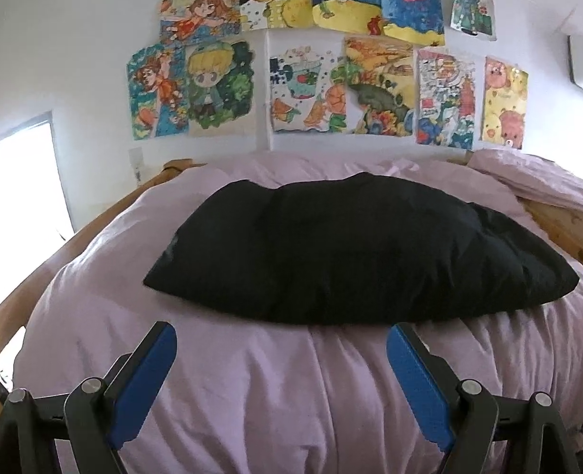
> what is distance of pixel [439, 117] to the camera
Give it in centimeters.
about 94.6cm
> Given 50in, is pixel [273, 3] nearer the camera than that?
yes
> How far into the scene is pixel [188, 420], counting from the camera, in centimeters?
about 21.5cm
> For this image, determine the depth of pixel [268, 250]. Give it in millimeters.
about 306mm
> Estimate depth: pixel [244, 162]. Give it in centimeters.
about 81.5cm
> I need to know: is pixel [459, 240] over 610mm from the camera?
no
